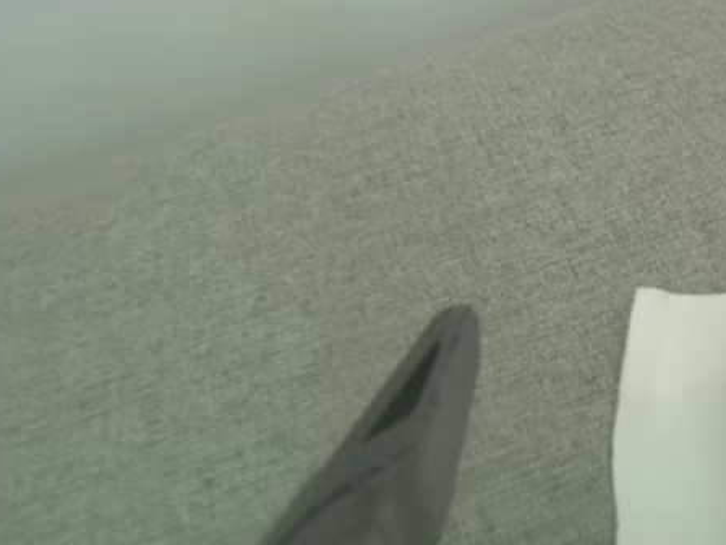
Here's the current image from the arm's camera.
Q: the depth at pixel 354,13?
A: 13.7 inches
Q: What's the z-distance of pixel 367,172 from the camera?
A: 7.0 inches
Q: Which is at less depth: pixel 401,490 or pixel 542,132?
A: pixel 401,490
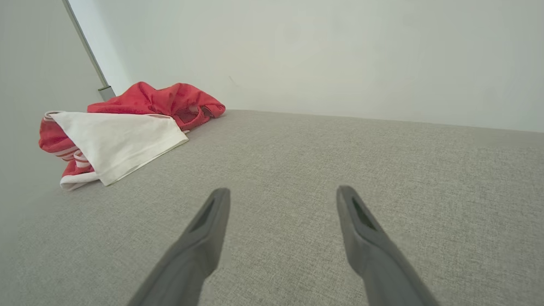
Q: the depth at pixel 355,203?
A: 3.8 inches
Q: What's the z-distance of pixel 193,31 from the camera?
A: 30.8 inches
Q: Which is at less depth: pixel 174,174 or pixel 491,211?
A: pixel 491,211
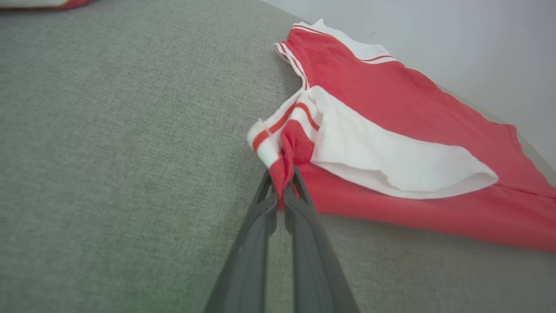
Q: the depth at pixel 397,260?
A: 5.2 inches
Q: What's the z-distance of pixel 302,60 from the camera?
A: 8.0 inches
Q: Which is at less depth: pixel 149,250 or pixel 395,291?
A: pixel 149,250
